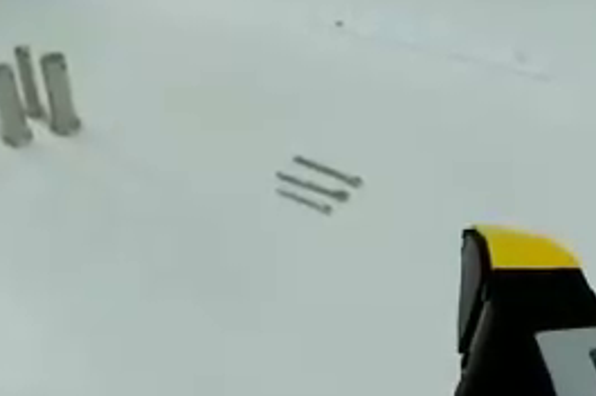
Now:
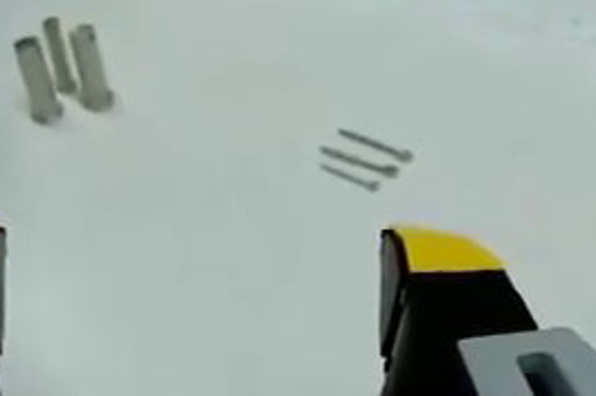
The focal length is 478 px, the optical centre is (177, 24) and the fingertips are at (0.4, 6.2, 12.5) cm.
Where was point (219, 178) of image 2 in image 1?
[183, 202]
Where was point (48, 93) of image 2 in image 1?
[19, 118]
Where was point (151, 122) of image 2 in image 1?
[118, 147]
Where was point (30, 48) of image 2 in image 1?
[3, 74]
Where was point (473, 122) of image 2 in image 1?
[420, 150]
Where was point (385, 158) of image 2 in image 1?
[337, 184]
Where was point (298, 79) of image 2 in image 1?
[255, 109]
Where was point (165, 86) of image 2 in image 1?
[130, 114]
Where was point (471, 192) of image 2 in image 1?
[417, 214]
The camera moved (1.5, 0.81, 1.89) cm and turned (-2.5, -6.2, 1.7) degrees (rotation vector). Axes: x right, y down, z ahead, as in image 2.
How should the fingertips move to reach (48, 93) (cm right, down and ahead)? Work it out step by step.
Match in image 1: (19, 118)
Lens distortion: too large to triangulate
Depth by eye: about 34.8 cm
Right of the camera: about -9.7 cm
Down from the camera: about 5.2 cm
Offset = (right, down, depth) - fingertips = (-9.7, 5.2, 34.8) - (0.4, 6.2, 12.5) = (-10.1, -1.0, 22.3) cm
Between the fingers? no
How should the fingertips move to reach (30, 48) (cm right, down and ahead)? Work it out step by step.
Match in image 1: (3, 74)
Lens distortion: too large to triangulate
Depth by eye: about 33.5 cm
Right of the camera: about -10.7 cm
Down from the camera: about 1.8 cm
Offset = (right, down, depth) - fingertips = (-10.7, 1.8, 33.5) - (0.4, 6.2, 12.5) = (-11.1, -4.4, 21.0) cm
Between the fingers? no
